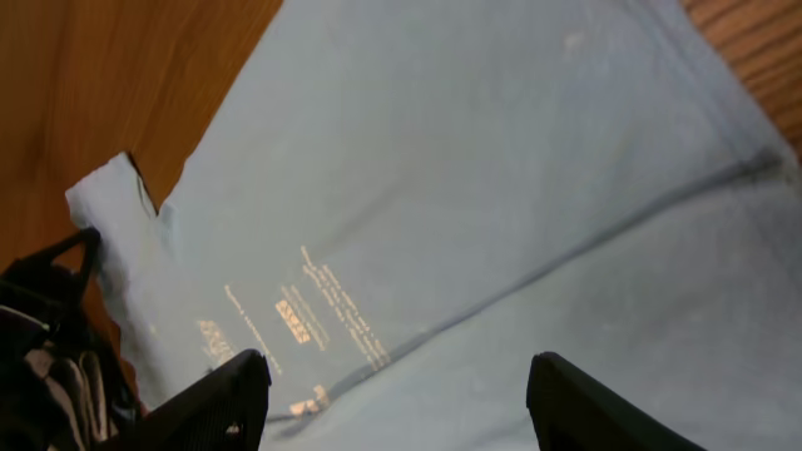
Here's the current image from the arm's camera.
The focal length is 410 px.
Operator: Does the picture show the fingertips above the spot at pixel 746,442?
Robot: yes
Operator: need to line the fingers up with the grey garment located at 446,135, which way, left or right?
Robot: right
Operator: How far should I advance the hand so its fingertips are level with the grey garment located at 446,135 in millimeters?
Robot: 156 millimeters
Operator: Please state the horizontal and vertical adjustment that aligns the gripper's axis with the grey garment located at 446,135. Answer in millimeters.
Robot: 26 millimeters to the right, 21 millimeters up
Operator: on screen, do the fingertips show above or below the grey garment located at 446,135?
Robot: below
